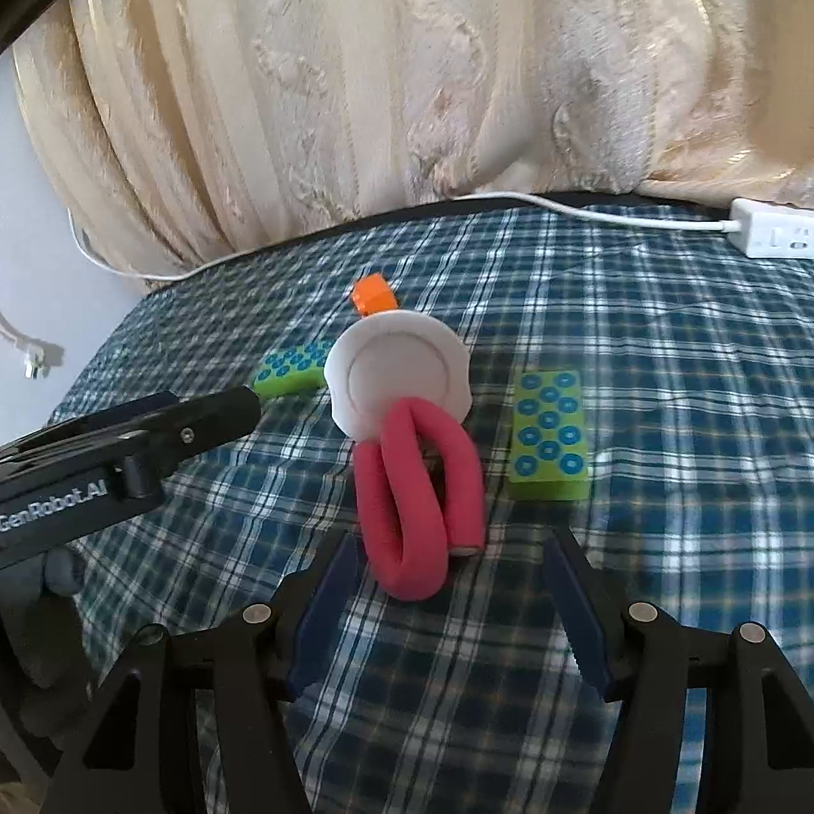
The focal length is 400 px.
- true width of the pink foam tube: 5.1 centimetres
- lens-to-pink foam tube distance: 13.3 centimetres
